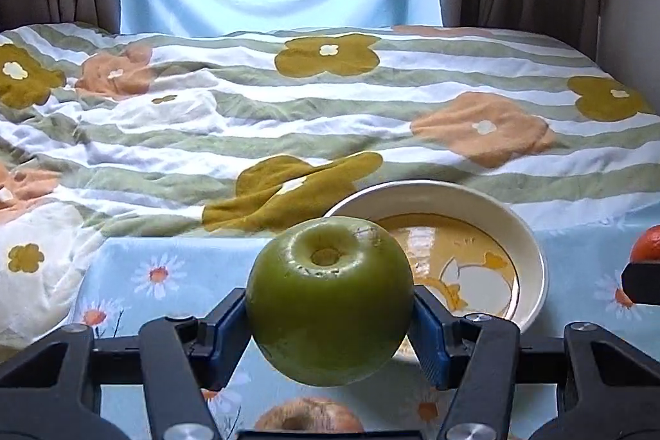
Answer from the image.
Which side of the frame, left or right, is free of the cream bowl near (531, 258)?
Left.
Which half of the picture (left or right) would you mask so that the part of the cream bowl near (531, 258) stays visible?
Left.
